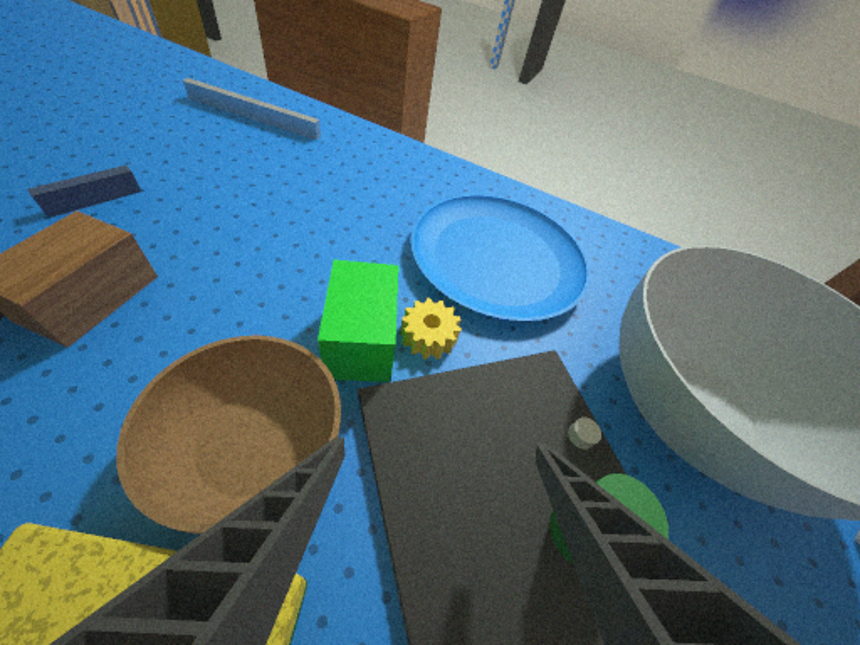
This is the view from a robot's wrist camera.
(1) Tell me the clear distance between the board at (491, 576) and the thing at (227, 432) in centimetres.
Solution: 2
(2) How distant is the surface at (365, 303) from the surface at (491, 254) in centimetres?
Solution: 14
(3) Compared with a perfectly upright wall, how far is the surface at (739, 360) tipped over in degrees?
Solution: 49
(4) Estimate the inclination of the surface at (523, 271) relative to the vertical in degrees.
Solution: 90
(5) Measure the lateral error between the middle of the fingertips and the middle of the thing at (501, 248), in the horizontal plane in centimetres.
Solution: 19
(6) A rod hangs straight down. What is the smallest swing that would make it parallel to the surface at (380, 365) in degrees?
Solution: 0
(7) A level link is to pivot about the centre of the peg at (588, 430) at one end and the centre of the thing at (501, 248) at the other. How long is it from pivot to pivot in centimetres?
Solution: 16
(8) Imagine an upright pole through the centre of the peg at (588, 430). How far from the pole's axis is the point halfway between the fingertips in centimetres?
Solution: 9
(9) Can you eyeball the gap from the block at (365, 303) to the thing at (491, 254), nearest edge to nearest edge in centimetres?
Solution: 3
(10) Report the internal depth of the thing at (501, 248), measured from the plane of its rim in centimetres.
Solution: 1
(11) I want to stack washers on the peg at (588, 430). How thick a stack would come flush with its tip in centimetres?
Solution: 1
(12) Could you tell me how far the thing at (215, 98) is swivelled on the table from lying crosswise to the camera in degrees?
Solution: 19
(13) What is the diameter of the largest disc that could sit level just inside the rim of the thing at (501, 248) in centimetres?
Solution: 14
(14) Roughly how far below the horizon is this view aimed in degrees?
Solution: 52
